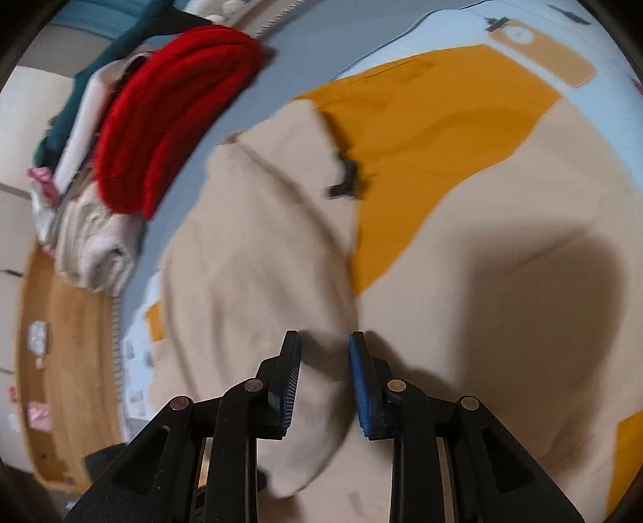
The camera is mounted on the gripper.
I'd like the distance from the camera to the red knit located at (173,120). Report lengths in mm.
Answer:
406 mm
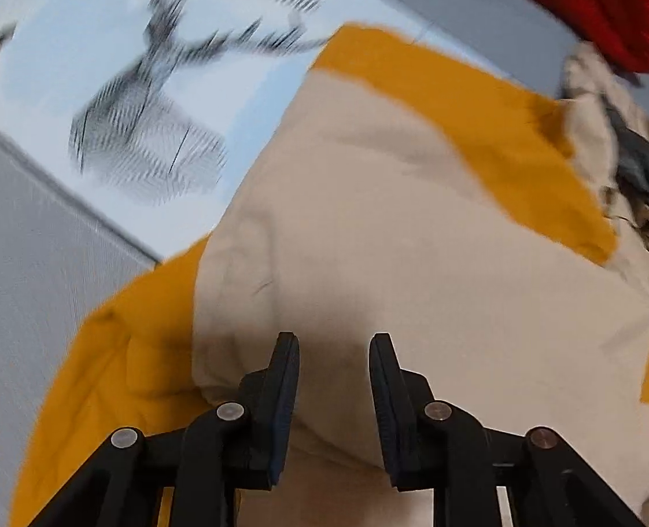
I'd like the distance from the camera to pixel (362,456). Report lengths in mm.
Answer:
148 mm
